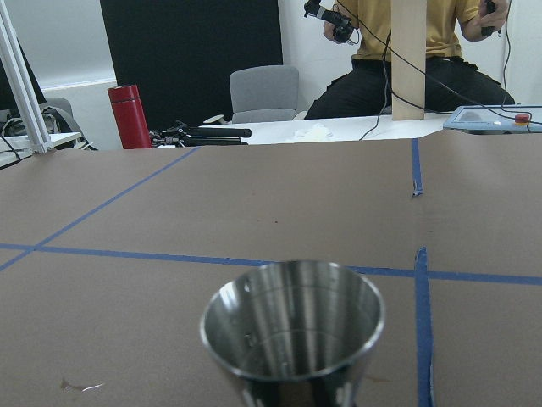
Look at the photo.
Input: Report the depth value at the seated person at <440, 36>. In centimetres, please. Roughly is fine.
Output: Maybe 149 cm.
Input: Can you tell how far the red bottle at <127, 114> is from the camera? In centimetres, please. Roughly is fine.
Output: Around 87 cm.
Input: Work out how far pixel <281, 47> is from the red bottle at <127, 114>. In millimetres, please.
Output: Roughly 1748 mm.
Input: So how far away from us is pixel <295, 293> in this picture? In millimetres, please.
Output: About 123 mm.
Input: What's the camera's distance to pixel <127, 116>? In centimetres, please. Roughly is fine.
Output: 87 cm from the camera.
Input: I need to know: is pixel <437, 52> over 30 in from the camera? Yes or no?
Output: yes
